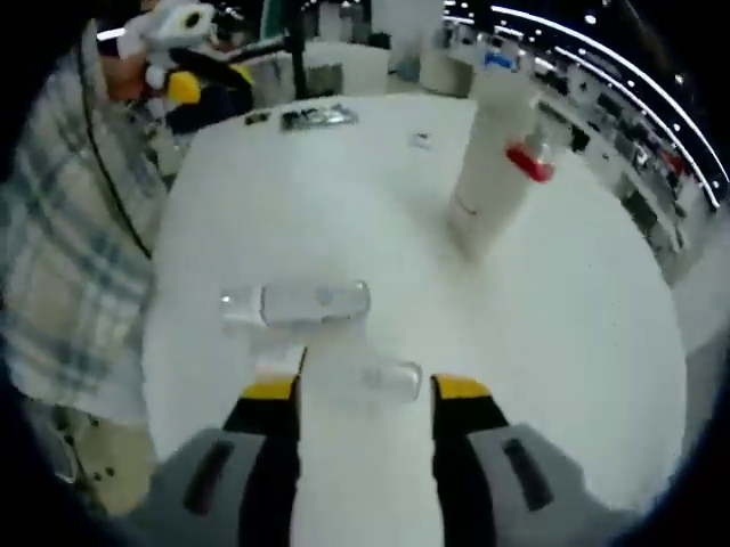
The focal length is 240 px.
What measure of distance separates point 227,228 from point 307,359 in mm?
180

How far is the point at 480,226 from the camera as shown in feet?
0.677

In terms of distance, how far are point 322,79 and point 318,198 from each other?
2148 mm

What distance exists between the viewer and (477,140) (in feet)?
0.587

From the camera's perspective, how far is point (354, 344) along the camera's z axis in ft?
0.614

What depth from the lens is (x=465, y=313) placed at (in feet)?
0.672

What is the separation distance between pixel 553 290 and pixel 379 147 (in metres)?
0.327

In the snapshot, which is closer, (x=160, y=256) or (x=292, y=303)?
(x=292, y=303)

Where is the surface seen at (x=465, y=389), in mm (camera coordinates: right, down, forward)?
(44, 52, 89)

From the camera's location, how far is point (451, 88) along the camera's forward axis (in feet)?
8.594

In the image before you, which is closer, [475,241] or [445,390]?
[445,390]

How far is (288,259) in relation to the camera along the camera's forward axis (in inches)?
8.91

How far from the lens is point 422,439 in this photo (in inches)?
5.83

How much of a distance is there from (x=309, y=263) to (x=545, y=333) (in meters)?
0.258

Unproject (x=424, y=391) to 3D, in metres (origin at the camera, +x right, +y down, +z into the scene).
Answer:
(0.047, 0.095, 0.169)

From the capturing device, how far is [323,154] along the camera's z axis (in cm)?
32.9

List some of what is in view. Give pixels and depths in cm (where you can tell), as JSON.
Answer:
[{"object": "plaid shirt", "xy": [69, 250]}, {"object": "small flat packet", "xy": [422, 139], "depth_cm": 37.4}, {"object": "tall white tube", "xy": [488, 148], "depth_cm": 16.8}, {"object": "red collar", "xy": [527, 162], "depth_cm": 13.3}]

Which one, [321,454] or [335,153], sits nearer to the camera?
[321,454]
